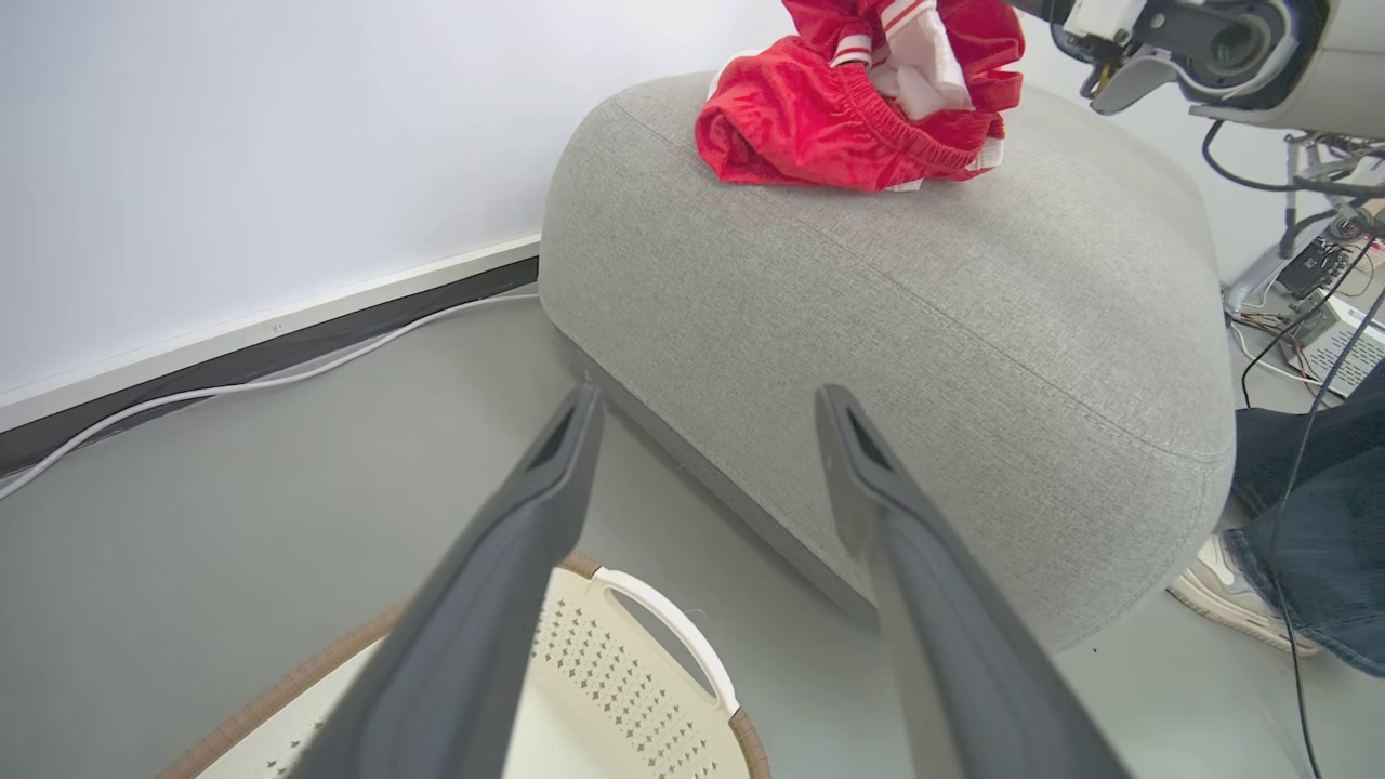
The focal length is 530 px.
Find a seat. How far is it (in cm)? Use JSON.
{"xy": [920, 326], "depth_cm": 30.4}
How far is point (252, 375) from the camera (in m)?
0.46
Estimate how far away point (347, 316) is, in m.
0.50
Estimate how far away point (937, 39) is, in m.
0.29
